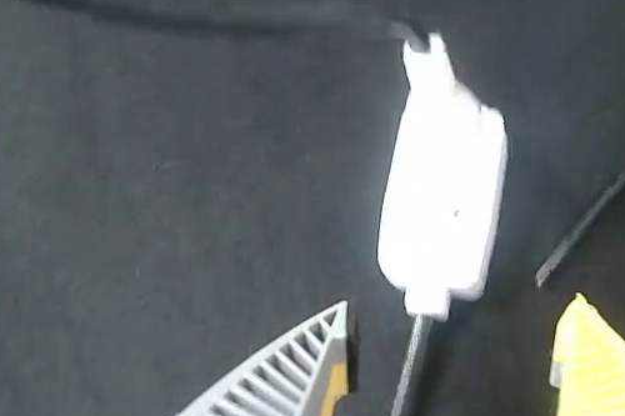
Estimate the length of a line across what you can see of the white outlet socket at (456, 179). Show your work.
Real span ≈ 3.1 cm
Endpoints: (392, 171), (501, 186)
Span in pixels = √((501 - 392)² + (186 - 171)²) = 110 px
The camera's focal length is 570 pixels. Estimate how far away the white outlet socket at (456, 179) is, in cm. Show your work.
Depth = focal length × real span / span in pixels = 570 × 3.1 / 110 = 16.1 cm
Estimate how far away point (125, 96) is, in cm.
23.2
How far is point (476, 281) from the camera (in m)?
0.154
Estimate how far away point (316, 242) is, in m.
0.187
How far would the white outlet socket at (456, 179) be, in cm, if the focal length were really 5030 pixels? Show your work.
Depth = focal length × real span / span in pixels = 5030 × 3.1 / 110 = 141.8 cm
